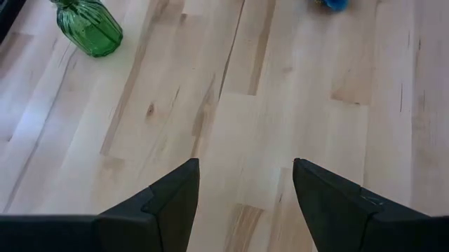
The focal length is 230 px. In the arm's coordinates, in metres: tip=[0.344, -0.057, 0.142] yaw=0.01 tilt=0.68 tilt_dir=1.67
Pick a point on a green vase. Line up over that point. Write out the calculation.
Green vase: pixel (88, 28)
Spot straight below the gripper: (246, 189)
Offset right in the picture ~ -0.193 m
Offset up in the picture ~ 0.196 m
Picture right, in the arm's axes = (cos(yaw), sin(yaw)) = (cos(0.01), sin(0.01)) = (1.000, 0.010)
Picture up, in the arm's axes = (-sin(yaw), cos(yaw)) = (-0.010, 1.000)
Move = offset right * picture right + offset up * picture up = -0.193 * (1.000, 0.010) + 0.196 * (-0.010, 1.000) = (-0.195, 0.194) m
New position = tip + move = (0.344, -0.057) + (-0.195, 0.194) = (0.149, 0.137) m
Distance to move = sqrt((-0.195)**2 + 0.194**2) = 0.275 m
Lined up to begin with (within 0.02 m)? 0.275 >= 0.02, so no
